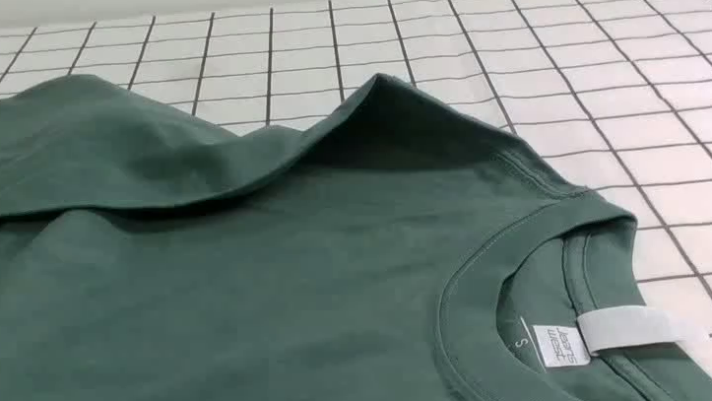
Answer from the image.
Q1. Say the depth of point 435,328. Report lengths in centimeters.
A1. 37.2 cm

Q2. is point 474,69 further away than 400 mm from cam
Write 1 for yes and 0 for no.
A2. 1

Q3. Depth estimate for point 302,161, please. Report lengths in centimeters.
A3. 49.8 cm

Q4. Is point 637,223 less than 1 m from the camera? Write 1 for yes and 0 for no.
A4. 1

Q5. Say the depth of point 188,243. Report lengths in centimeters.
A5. 44.1 cm

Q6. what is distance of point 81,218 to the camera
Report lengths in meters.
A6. 0.449 m

